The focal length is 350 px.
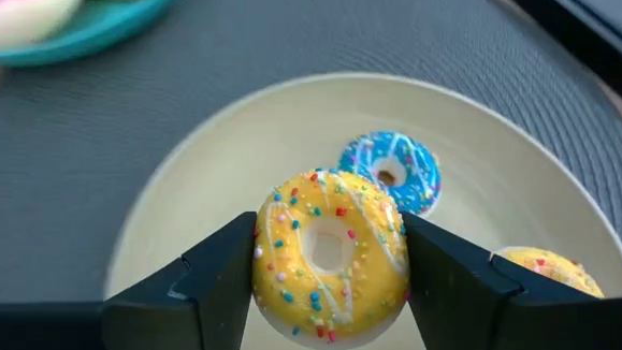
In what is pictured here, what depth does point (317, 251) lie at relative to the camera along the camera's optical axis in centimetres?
9.7

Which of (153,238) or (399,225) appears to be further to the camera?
(153,238)

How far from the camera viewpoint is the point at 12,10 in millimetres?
183

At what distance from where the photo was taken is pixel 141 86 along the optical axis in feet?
0.696

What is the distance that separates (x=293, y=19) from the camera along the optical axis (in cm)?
24.5

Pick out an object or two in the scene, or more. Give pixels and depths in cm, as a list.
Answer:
- pale-yellow plate [216,173]: 16.8 cm
- blue-iced donut [389,173]: 16.7 cm
- yellow sprinkled donut [330,252]: 9.7 cm

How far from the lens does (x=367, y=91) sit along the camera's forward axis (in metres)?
0.186

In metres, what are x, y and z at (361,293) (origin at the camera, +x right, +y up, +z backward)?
(0.012, -0.029, -0.088)

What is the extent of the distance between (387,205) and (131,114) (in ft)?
0.556

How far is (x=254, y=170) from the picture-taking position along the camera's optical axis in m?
0.177

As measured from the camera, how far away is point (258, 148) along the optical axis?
17.8 cm

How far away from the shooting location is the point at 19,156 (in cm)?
18.7

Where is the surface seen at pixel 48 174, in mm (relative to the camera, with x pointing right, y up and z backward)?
(-141, 0, -182)

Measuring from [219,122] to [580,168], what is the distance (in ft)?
0.643

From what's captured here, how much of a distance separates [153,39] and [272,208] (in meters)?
0.192

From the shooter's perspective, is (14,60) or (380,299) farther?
(14,60)

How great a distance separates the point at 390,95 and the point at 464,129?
0.041 m

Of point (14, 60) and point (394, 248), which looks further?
point (14, 60)
